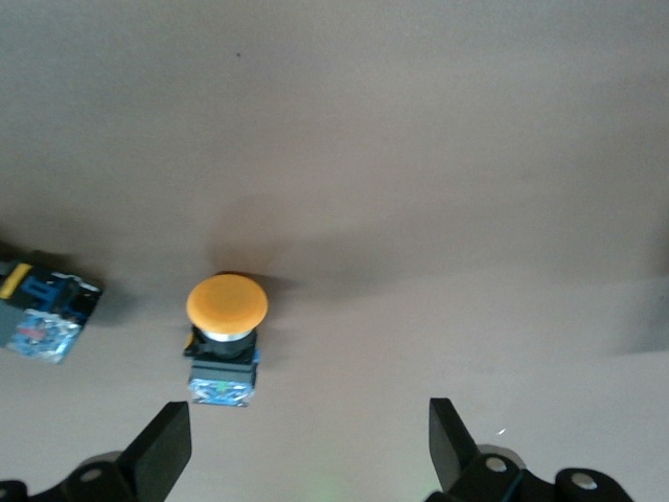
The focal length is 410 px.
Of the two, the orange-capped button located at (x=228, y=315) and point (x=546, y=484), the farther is the orange-capped button located at (x=228, y=315).
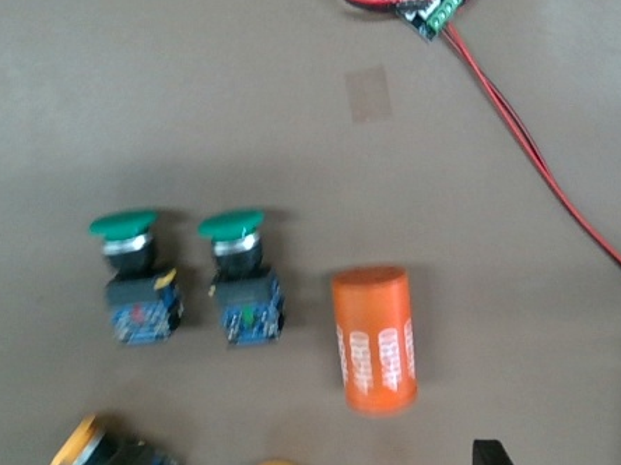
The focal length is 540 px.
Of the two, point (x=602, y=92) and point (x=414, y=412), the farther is point (x=414, y=412).
